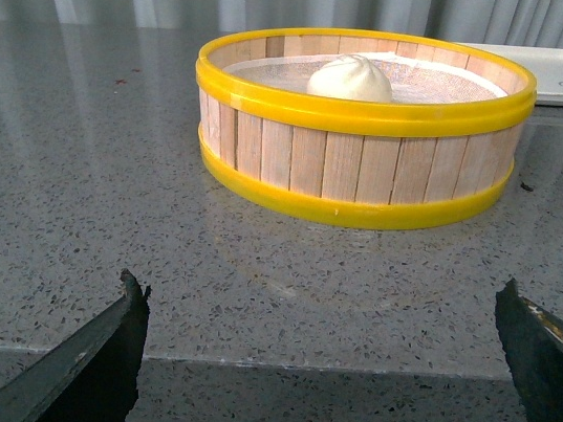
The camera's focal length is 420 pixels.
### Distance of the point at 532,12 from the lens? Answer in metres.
0.679 meters

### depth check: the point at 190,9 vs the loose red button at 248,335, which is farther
This image doesn't seem to have a loose red button in it.

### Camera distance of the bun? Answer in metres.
0.271 meters

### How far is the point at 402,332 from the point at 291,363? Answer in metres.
0.047 meters

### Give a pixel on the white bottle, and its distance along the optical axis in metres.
There isn't a white bottle in this view.

